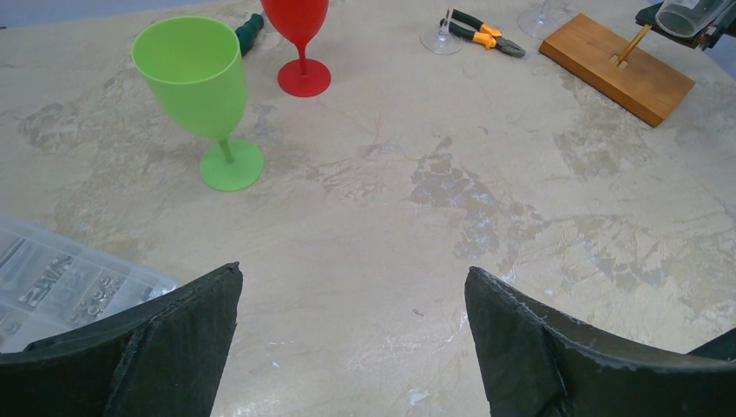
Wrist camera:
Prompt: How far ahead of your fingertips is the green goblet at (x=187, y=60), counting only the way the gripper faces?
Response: roughly 255 millimeters

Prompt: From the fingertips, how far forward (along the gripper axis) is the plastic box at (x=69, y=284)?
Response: roughly 89 millimeters

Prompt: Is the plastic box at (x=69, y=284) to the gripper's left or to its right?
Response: left

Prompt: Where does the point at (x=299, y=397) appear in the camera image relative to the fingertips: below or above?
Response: below

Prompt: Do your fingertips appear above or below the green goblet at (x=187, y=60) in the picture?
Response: below

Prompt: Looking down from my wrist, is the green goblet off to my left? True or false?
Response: true

